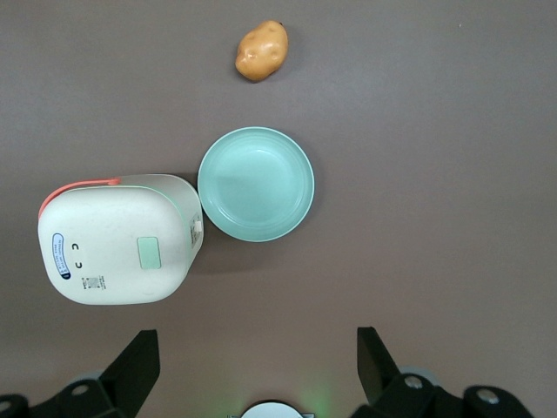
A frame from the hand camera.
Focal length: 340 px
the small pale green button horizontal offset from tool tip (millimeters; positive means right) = -162
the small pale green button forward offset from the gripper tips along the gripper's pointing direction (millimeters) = 269
